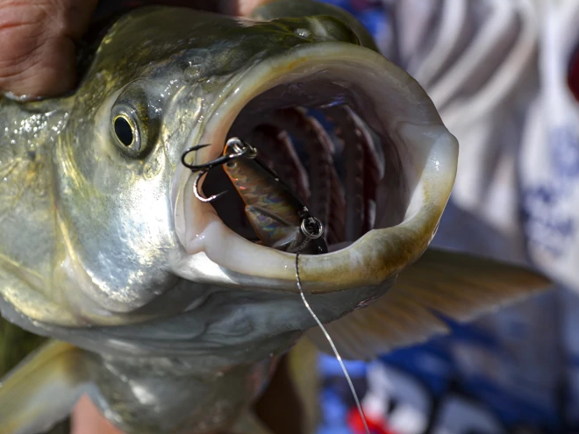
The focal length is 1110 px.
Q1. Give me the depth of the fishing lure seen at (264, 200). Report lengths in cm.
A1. Approx. 26.6cm.

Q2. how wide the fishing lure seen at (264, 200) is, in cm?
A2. Approx. 1.2cm.

